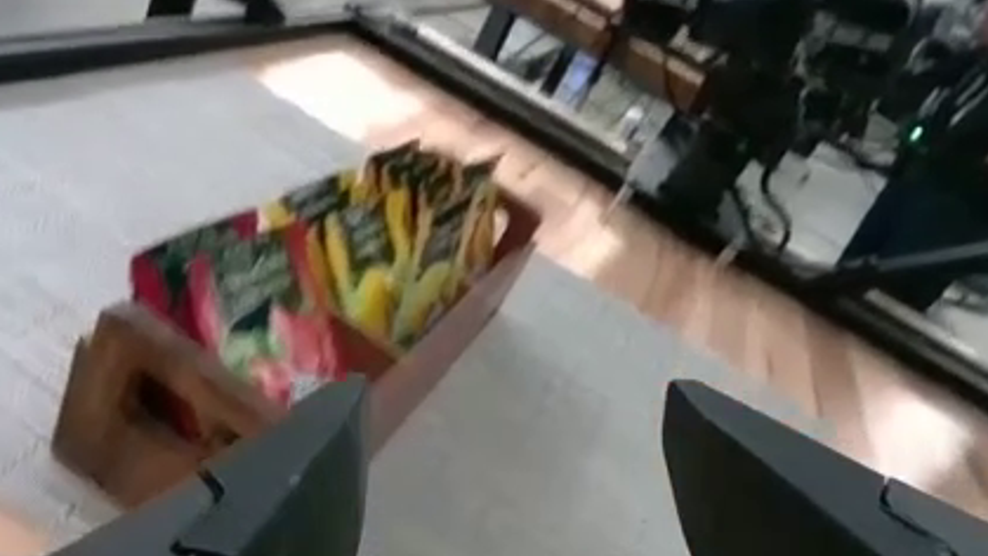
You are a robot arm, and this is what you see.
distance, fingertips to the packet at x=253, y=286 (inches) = 6.0
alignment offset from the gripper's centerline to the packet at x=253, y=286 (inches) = 3.0 to the left, 1.1 down
